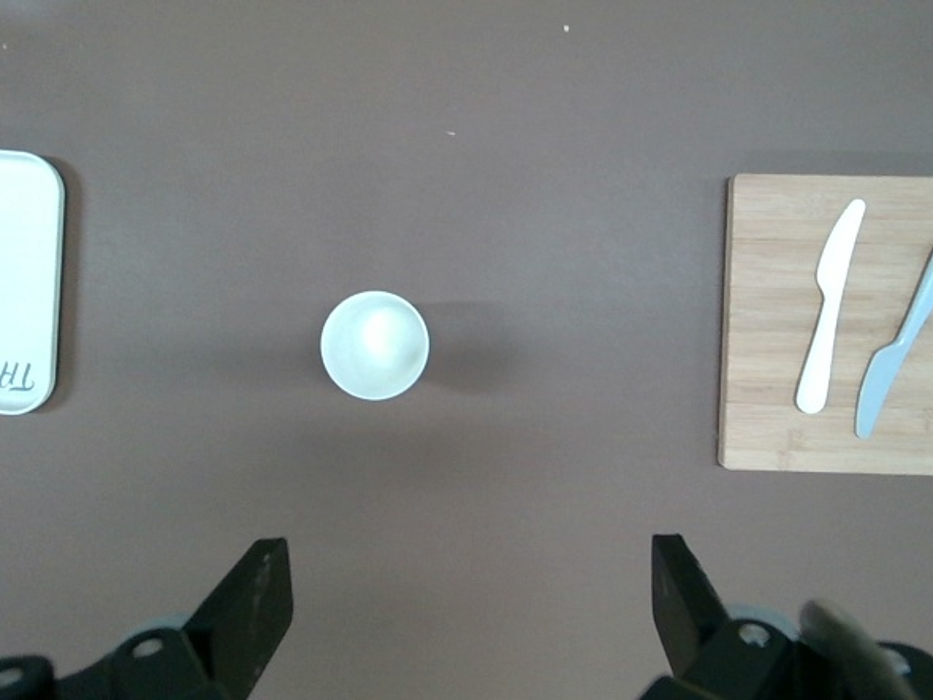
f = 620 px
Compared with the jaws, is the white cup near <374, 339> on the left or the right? That's left.
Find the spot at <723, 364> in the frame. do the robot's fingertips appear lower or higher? In the frame, the robot's fingertips appear lower than the spot at <723, 364>.
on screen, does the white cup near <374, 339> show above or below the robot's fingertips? In the photo, the white cup near <374, 339> is above the robot's fingertips.
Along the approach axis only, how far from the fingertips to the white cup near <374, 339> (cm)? 34.6 cm.
